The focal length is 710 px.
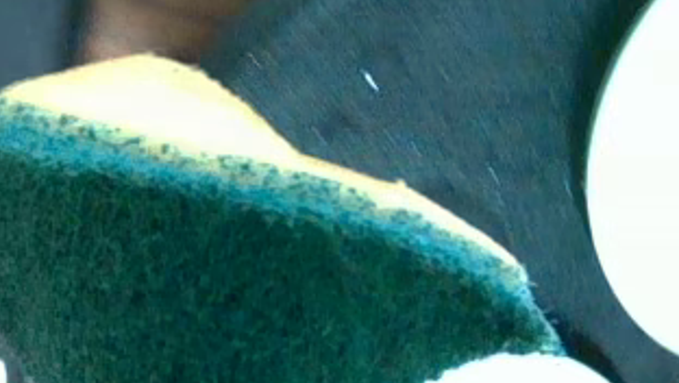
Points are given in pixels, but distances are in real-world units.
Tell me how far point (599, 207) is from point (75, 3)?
204 mm

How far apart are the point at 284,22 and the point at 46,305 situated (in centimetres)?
19.6

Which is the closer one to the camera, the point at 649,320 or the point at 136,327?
the point at 136,327

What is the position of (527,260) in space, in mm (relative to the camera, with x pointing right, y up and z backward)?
(73, -28, -297)

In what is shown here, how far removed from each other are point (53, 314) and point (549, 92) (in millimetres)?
252

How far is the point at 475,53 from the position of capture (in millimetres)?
275

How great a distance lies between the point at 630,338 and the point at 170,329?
11.65 inches

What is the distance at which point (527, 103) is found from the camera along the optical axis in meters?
0.285

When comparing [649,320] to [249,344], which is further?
[649,320]

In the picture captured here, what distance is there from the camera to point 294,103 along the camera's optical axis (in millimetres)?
255

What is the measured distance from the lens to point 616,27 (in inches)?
11.43

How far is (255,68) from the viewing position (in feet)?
0.809

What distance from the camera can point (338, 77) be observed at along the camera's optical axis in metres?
0.258

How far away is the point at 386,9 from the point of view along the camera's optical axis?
0.852 ft

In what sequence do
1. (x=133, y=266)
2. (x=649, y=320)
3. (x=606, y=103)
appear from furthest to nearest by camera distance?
(x=649, y=320) > (x=606, y=103) > (x=133, y=266)

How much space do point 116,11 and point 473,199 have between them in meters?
0.148

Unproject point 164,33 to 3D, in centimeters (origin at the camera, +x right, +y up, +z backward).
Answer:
(-6.0, 5.4, -24.1)

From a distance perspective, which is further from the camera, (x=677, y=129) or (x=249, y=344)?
(x=677, y=129)

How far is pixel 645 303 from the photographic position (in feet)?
1.003

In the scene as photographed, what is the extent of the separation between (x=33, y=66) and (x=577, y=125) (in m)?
0.202

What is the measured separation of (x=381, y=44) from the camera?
262 mm

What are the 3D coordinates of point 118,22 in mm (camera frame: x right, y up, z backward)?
(-74, 57, -235)

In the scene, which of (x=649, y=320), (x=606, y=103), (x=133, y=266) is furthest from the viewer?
(x=649, y=320)
